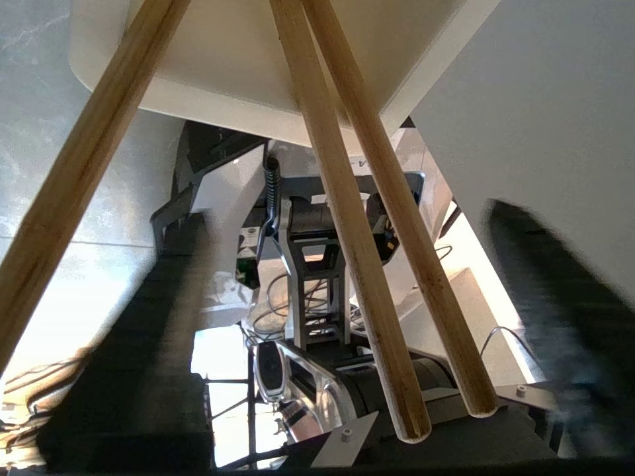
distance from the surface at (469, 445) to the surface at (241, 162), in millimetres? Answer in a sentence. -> Taking depth into account, the surface at (469, 445) and the surface at (241, 162) are 431 millimetres apart.
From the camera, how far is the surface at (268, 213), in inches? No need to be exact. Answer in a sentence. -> The surface at (268, 213) sits 29 inches from the camera.
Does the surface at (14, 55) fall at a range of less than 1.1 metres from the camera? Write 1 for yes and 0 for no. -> 1
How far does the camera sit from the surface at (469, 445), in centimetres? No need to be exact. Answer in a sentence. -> Along the camera's viewing axis, the surface at (469, 445) is 41 centimetres out.
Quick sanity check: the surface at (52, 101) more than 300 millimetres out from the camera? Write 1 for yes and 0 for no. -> 1
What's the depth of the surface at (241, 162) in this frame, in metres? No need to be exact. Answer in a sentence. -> In this image, the depth of the surface at (241, 162) is roughly 0.59 metres.
